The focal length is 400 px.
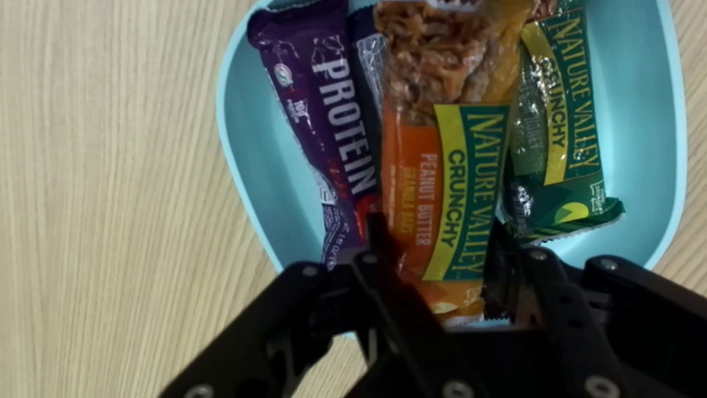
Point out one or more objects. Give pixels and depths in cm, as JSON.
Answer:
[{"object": "orange granola bar", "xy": [444, 166], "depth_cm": 12.6}, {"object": "dark bar", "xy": [368, 52], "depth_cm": 17.0}, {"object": "purple protein bar", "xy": [345, 105], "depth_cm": 17.1}, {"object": "green granola bar", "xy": [560, 100], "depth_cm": 15.9}, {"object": "light-blue tray", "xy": [641, 126], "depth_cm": 17.2}]

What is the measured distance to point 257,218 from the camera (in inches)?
7.68

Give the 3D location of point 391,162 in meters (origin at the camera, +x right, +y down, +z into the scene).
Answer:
(0.011, -0.011, 0.132)

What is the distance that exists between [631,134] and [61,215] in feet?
1.03

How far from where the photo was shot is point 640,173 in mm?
178

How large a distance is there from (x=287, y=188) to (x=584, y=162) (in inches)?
5.54

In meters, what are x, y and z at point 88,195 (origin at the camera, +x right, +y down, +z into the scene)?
(-0.160, 0.001, 0.240)

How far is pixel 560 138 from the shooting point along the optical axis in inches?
6.50

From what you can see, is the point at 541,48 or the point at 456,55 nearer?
the point at 456,55

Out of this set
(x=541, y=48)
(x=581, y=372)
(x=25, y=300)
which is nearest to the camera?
(x=581, y=372)

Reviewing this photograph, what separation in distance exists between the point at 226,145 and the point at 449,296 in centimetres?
11.7

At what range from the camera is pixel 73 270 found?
262mm

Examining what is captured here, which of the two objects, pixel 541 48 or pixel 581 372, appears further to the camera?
pixel 541 48

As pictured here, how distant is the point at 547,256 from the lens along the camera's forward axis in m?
0.12

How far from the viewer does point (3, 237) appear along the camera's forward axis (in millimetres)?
260

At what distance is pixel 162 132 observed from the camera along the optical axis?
0.719 ft

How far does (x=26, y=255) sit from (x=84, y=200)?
0.217 ft

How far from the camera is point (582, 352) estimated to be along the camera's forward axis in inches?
3.05
